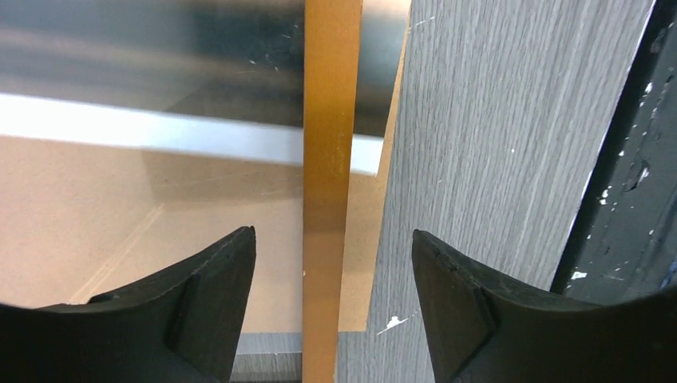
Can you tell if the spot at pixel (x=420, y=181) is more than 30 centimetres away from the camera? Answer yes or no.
No
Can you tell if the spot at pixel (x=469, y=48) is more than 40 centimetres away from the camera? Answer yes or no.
No
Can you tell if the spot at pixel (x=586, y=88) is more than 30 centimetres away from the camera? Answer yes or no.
No
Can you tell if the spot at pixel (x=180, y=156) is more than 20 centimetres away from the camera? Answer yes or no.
No
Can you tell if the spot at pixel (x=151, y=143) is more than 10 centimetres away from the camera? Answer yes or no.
Yes
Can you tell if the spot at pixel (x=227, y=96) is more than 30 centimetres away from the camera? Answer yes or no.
No
